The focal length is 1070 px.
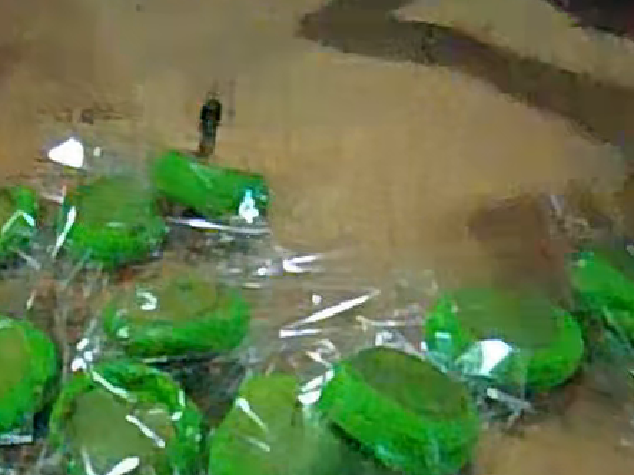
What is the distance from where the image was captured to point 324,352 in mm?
598

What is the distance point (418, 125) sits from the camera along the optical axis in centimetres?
83.7

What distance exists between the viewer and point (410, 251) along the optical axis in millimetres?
708

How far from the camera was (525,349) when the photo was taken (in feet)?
2.061

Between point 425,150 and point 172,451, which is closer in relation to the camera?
point 172,451

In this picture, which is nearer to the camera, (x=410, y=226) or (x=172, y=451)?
(x=172, y=451)

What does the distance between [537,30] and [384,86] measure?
17.7 cm

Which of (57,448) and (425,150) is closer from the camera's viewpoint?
(57,448)

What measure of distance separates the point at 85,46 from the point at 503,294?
480 mm

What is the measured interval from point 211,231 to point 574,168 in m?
0.275

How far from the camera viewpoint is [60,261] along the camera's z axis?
0.669 meters

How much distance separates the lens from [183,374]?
584 mm

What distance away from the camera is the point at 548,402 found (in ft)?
2.002

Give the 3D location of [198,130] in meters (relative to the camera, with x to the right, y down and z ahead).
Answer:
(-0.094, -0.084, 0.837)

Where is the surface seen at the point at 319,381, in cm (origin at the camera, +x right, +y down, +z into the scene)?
(0.1, 7.8, 58.4)

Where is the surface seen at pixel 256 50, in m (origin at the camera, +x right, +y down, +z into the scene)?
(-0.054, -0.164, 0.939)

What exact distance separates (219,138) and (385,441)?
0.345 metres

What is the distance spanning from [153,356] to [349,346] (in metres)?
0.110

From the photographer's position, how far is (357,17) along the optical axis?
992mm

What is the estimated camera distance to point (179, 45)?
0.952m

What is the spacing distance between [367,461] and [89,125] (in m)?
0.416
